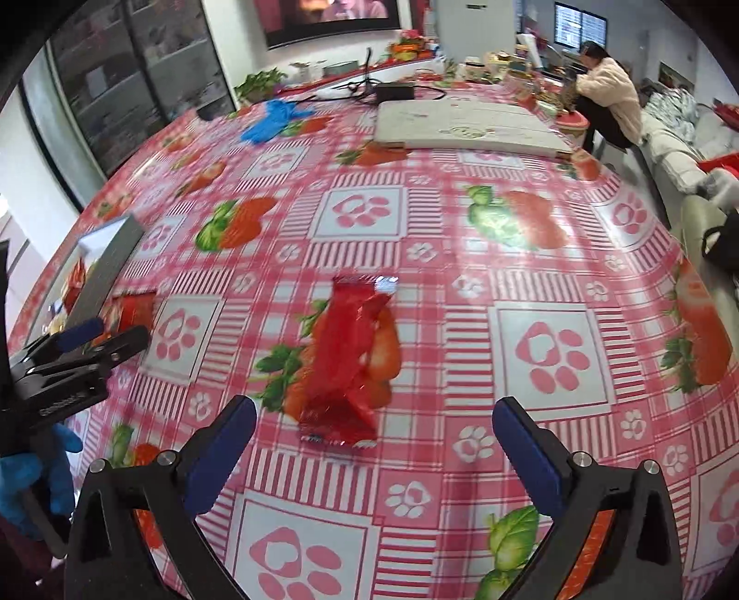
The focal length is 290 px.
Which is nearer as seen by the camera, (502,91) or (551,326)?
(551,326)

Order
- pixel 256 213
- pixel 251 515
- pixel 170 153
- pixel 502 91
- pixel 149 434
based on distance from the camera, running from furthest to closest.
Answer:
pixel 170 153 → pixel 502 91 → pixel 256 213 → pixel 149 434 → pixel 251 515

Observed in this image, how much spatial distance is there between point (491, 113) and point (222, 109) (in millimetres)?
1743

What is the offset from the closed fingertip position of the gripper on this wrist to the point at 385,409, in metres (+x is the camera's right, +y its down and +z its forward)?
(0.005, 0.009, 0.004)

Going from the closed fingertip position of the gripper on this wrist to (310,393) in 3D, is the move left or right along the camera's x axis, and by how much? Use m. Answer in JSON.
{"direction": "left", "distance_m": 0.030}

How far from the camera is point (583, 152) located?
236 mm

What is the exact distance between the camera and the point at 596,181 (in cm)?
20.7

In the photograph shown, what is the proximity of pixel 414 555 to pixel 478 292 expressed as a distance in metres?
0.146

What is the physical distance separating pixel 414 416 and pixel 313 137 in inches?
14.19

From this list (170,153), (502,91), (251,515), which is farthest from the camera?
(170,153)

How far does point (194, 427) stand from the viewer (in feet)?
0.447

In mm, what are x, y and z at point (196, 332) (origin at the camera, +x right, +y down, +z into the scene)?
(-123, 12, 173)

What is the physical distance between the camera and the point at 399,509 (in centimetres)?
10.5

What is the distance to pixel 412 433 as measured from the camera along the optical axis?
4.92 inches

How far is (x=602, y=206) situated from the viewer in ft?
0.625

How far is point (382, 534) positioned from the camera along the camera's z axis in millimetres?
99

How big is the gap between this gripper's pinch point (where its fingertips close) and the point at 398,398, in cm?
1.4

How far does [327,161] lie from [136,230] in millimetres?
256

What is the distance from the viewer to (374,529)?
0.330 ft

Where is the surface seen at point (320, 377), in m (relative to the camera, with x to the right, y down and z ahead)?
(-0.024, 0.029, 0.129)

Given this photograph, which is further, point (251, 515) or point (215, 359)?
point (215, 359)

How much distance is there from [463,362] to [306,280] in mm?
111

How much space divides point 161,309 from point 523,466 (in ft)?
0.853

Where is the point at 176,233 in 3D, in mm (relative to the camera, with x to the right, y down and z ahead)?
(-214, -90, 250)

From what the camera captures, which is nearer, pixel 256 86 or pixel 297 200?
pixel 297 200

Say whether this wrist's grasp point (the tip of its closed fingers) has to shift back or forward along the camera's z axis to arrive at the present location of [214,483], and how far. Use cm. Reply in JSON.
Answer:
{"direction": "back", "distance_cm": 6.3}

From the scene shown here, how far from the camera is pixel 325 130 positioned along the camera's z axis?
1.091ft
